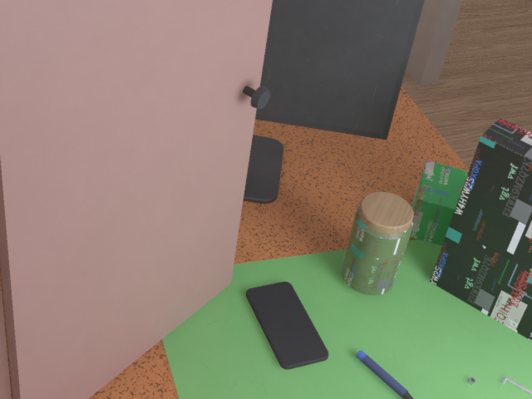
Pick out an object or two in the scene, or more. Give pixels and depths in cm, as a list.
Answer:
- marker (383,375): 122.1 cm
- jar (376,243): 127.0 cm

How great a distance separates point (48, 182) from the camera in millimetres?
858

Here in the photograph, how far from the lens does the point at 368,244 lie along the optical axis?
127.8 cm

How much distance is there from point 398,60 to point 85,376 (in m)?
0.650

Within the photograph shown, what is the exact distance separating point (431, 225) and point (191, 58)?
615 millimetres

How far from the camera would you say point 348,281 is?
4.401 ft

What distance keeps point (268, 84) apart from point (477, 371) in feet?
1.742

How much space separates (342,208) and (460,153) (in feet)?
4.644

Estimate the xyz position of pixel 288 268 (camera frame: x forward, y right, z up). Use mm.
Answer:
(1365, 34, -104)

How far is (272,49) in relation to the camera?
1372mm

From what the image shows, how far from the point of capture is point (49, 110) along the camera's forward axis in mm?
807

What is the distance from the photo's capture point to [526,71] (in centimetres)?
322.9

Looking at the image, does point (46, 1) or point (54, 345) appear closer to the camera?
point (46, 1)

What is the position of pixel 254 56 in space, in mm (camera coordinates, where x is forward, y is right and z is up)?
(1052, -13, 165)

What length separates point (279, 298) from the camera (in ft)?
4.288

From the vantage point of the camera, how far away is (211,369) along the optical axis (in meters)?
1.206

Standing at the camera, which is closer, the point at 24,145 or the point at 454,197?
the point at 24,145
